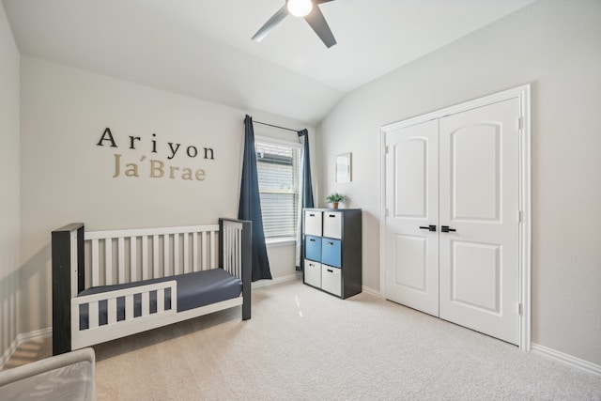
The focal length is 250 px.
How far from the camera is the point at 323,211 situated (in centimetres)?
324

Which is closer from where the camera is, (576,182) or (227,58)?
(576,182)

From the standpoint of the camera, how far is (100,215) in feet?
7.79

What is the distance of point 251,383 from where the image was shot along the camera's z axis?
63.1 inches

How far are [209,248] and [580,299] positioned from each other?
130 inches

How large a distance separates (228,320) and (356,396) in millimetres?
1416

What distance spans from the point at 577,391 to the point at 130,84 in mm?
4287

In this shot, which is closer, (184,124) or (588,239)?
(588,239)

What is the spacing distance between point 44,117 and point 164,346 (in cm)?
221

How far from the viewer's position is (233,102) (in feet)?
10.2

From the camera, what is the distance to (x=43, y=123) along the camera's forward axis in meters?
2.15

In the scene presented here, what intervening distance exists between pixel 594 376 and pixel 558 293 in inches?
20.6

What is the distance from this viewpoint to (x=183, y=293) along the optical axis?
2.11 metres

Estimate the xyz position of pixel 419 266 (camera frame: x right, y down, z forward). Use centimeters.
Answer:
(128, 71, 267)

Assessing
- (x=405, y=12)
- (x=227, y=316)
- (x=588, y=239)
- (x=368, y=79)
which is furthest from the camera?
(x=368, y=79)

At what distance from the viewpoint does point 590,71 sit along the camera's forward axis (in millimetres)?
1694

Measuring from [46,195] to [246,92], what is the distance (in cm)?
220

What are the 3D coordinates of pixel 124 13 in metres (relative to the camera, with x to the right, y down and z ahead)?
(-1.44, -1.53, 2.03)

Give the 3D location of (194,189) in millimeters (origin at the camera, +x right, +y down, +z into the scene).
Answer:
(-1244, -133, 2920)

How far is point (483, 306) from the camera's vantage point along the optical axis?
7.18ft

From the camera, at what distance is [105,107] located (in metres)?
2.40

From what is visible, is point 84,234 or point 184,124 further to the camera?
point 184,124

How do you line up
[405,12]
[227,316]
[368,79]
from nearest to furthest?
[405,12], [227,316], [368,79]
